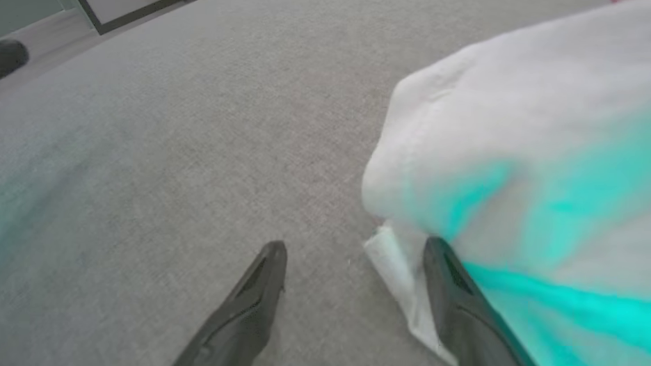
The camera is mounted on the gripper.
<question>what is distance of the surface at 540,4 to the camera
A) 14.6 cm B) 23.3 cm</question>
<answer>B</answer>
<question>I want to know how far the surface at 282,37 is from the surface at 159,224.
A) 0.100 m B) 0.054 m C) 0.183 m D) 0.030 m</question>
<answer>C</answer>
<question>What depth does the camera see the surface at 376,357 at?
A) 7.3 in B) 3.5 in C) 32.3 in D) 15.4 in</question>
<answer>B</answer>
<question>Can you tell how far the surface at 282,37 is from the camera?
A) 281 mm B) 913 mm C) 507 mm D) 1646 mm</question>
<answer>A</answer>
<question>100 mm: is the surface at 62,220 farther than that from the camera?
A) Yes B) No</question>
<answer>A</answer>
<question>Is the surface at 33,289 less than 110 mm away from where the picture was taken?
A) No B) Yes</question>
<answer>A</answer>
